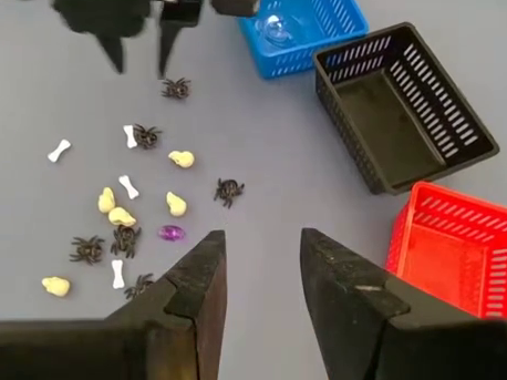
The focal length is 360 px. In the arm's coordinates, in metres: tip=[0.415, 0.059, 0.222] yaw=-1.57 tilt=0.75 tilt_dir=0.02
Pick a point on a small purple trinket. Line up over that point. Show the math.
Small purple trinket: pixel (173, 234)
Where the gripper would land: (242, 309)
Error right in the picture ≈ -0.063 m
Error up in the picture ≈ 0.066 m
Picture right, in the arm's axes = (cos(yaw), sin(yaw)) = (cos(-1.57), sin(-1.57)) = (0.001, -1.000)
Picture up, in the arm's axes = (-sin(yaw), cos(yaw)) = (1.000, 0.001)
Move = error right × picture right + error up × picture up = -0.063 × (0.001, -1.000) + 0.066 × (1.000, 0.001) = (0.066, 0.063) m
Target = tip + move = (0.415, 0.059) + (0.066, 0.063) = (0.481, 0.122) m
Distance to move = √(0.066² + 0.063²) = 0.091 m
Lined up already (within 0.02 m)? 0.091 ≥ 0.02, so no
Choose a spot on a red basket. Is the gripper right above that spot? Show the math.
Red basket: pixel (469, 253)
Where the gripper would land: (242, 309)
Error right in the picture ≈ 0.213 m
Error up in the picture ≈ 0.051 m
Picture right, in the arm's axes = (cos(yaw), sin(yaw)) = (cos(-1.57), sin(-1.57)) = (0.001, -1.000)
Picture up, in the arm's axes = (-sin(yaw), cos(yaw)) = (1.000, 0.001)
Move = error right × picture right + error up × picture up = 0.213 × (0.001, -1.000) + 0.051 × (1.000, 0.001) = (0.051, -0.213) m
Target = tip + move = (0.415, 0.059) + (0.051, -0.213) = (0.466, -0.154) m
Distance to move = √(0.051² + (-0.213)²) = 0.219 m
Lined up (within 0.02 m)? 0.219 ≥ 0.02, so no
